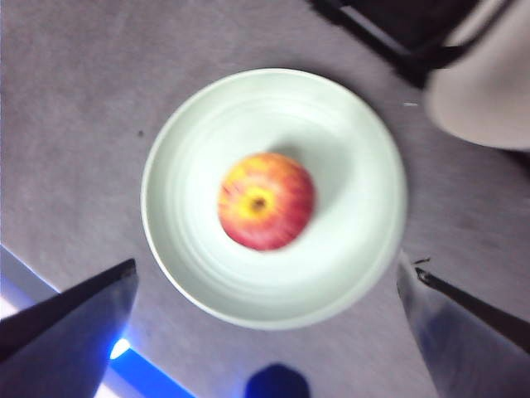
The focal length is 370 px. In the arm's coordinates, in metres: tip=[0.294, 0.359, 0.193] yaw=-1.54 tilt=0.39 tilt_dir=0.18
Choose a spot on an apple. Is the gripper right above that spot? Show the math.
Apple: at (266, 201)
Going straight down, the gripper lands at: (280, 239)
Gap right in the picture ≈ -0.009 m
Gap up in the picture ≈ 0.025 m
Picture right, in the arm's axes = (cos(yaw), sin(yaw)) = (cos(-1.54), sin(-1.54)) = (0.031, -1.000)
Picture up, in the arm's axes = (-sin(yaw), cos(yaw)) = (1.000, 0.031)
Move = gap right × picture right + gap up × picture up = -0.009 × (0.031, -1.000) + 0.025 × (1.000, 0.031) = (0.025, 0.010) m
Target = tip + move = (0.294, 0.359) + (0.025, 0.010) = (0.319, 0.369) m
Distance to move = √(0.025² + 0.010²) = 0.027 m
Lined up (within 0.02 m)? 0.027 ≥ 0.02, so no
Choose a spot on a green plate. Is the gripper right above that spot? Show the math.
Green plate: at (190, 141)
Going straight down, the gripper lands at: (280, 239)
Gap right in the picture ≈ -0.074 m
Gap up in the picture ≈ 0.072 m
Picture right, in the arm's axes = (cos(yaw), sin(yaw)) = (cos(-1.54), sin(-1.54)) = (0.031, -1.000)
Picture up, in the arm's axes = (-sin(yaw), cos(yaw)) = (1.000, 0.031)
Move = gap right × picture right + gap up × picture up = -0.074 × (0.031, -1.000) + 0.072 × (1.000, 0.031) = (0.070, 0.076) m
Target = tip + move = (0.294, 0.359) + (0.070, 0.076) = (0.364, 0.435) m
Distance to move = √(0.070² + 0.076²) = 0.103 m
Lined up (within 0.02 m)? 0.103 ≥ 0.02, so no
